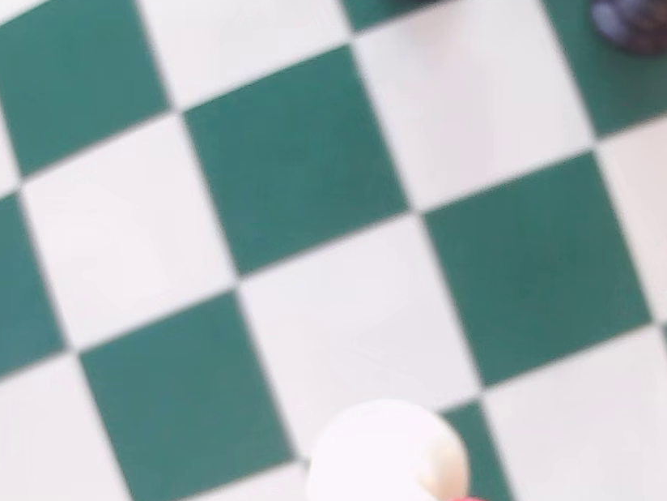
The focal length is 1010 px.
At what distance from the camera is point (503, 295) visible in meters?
0.191

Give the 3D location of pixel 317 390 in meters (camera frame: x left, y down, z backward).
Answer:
(0.003, 0.027, -0.195)

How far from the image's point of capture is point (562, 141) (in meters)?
0.190

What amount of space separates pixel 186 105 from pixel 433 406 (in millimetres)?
77

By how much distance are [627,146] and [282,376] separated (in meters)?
0.082

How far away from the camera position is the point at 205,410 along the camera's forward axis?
0.197 metres

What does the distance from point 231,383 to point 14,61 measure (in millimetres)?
84

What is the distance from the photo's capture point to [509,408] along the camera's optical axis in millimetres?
190

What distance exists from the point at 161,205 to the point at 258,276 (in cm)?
2.5

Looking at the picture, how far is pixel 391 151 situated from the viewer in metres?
0.194

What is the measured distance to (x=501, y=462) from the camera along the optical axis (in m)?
0.190

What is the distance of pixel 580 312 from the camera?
0.620ft

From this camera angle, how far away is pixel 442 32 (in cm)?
19.3

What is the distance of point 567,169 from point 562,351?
0.116 ft

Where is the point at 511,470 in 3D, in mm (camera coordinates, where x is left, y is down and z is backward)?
(-35, 43, -190)

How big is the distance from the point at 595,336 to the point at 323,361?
53 millimetres

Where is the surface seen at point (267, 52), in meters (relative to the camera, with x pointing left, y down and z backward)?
(0.013, -0.040, -0.197)

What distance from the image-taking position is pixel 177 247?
0.199 metres
